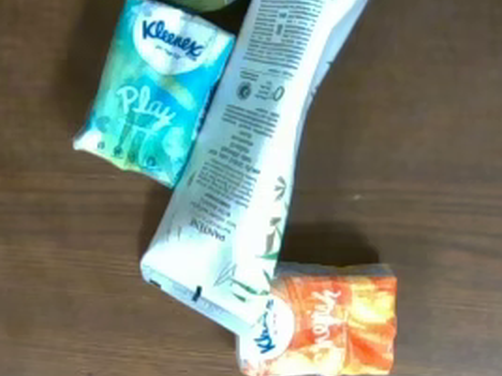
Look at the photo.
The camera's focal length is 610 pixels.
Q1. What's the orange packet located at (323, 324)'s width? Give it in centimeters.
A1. about 6.0 cm

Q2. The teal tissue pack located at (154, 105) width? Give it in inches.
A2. about 1.9 in

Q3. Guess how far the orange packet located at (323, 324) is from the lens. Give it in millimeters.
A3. about 291 mm

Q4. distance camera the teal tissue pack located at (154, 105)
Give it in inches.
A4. about 10.6 in

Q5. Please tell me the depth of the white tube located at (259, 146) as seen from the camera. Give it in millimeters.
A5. about 256 mm

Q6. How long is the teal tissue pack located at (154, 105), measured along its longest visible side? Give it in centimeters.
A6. about 7.5 cm

